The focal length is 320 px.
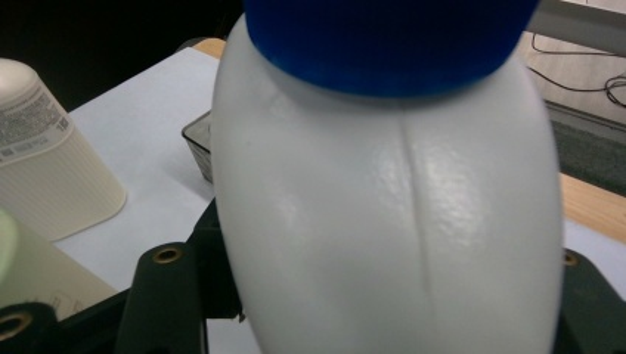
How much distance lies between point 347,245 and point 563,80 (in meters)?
1.975

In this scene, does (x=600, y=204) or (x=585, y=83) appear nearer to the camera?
(x=600, y=204)

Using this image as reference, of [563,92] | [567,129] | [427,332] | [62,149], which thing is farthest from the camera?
[563,92]

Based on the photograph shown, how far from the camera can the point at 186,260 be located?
75 mm

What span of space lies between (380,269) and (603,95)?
1978 mm

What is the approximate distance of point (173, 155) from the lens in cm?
42.4

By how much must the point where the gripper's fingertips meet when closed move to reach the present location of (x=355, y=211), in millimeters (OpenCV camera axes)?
(-1, 0, -51)

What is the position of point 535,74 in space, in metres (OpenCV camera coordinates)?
(1.104, -0.507, 1.578)

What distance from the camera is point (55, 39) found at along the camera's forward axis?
116.9 cm

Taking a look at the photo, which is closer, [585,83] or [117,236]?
[117,236]

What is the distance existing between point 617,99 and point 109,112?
1958 mm

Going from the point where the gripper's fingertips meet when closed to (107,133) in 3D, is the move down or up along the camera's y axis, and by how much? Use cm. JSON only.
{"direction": "up", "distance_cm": 6.8}

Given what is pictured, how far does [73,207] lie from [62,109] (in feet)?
0.346

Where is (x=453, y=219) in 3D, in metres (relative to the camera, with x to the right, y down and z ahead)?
(0.027, 0.008, 0.061)

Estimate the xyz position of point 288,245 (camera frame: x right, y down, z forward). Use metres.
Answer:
(-0.005, 0.013, 0.062)

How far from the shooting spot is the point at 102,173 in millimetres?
343

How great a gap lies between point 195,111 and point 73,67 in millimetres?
1144

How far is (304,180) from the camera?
66 millimetres

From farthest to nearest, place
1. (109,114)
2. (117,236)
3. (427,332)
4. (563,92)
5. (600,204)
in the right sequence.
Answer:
(563,92) → (109,114) → (600,204) → (117,236) → (427,332)

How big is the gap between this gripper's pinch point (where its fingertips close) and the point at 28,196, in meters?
0.330

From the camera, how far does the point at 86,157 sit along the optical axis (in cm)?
31.6

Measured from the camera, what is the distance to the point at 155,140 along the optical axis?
44.2 cm

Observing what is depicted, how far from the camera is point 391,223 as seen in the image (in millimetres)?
60

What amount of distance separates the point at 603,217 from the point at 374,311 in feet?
1.527

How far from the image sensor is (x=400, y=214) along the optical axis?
6.1cm

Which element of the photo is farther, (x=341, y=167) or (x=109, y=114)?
(x=109, y=114)

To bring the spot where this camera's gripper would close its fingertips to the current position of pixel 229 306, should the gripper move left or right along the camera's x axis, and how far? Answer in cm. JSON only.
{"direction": "left", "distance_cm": 3.0}
